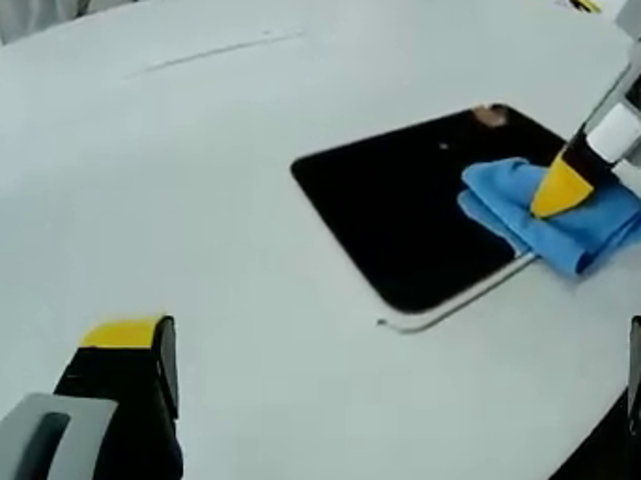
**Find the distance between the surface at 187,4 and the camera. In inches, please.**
about 32.4in

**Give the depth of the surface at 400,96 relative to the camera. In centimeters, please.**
about 38.6cm

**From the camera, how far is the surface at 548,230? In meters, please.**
about 0.206m

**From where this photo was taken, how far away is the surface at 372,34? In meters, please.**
about 0.548m

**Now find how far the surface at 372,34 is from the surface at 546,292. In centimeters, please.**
about 49.5cm

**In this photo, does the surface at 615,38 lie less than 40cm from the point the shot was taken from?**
no

